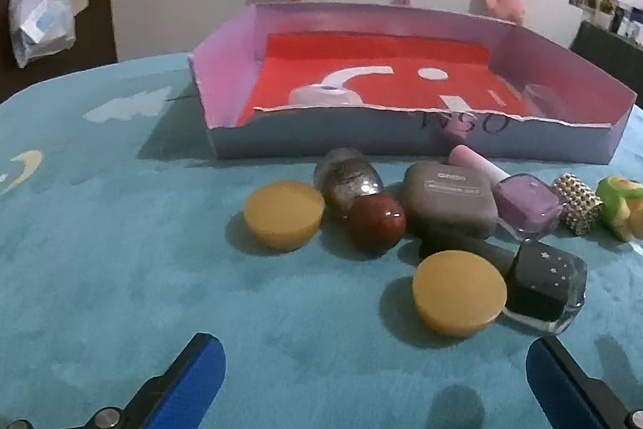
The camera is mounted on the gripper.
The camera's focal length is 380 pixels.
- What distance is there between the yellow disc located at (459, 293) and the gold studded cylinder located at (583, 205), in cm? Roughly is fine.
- 11 cm or so.
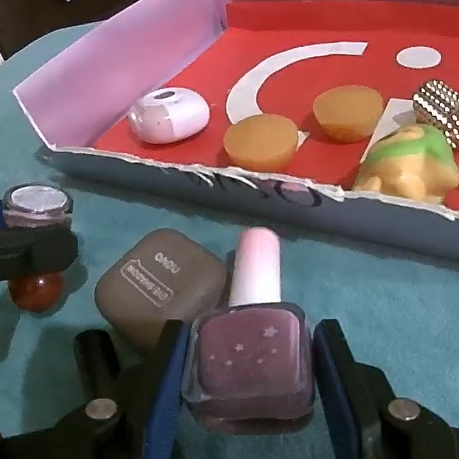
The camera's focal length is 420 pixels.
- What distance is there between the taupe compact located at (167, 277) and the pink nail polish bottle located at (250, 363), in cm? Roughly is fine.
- 6 cm or so.
